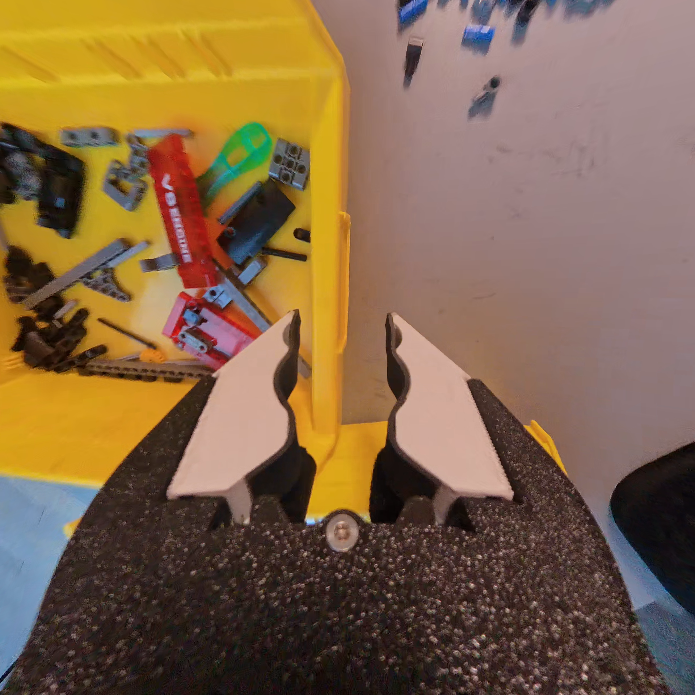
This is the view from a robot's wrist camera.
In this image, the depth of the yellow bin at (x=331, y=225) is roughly 153 millimetres.
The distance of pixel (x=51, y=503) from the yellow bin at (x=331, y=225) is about 1952 millimetres.
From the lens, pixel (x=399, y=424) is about 79 millimetres away.
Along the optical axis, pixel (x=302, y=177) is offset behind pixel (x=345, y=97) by 41 millimetres.
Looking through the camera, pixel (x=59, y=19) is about 113 millimetres away.
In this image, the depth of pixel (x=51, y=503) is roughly 1335 millimetres.
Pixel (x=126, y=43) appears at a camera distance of 122 millimetres.
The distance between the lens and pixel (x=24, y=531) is 1427 millimetres.
